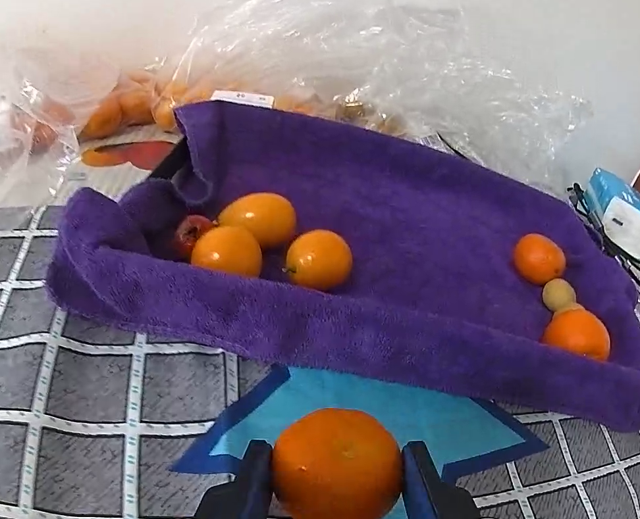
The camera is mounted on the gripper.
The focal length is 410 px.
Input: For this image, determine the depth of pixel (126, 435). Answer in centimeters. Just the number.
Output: 13.2
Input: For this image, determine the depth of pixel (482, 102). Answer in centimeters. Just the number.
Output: 38.3
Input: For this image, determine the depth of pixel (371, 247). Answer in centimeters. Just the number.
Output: 24.8
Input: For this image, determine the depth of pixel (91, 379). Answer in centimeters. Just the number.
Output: 14.7
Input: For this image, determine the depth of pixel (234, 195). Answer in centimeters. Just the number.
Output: 26.1
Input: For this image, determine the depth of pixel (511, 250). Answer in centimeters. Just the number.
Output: 29.1
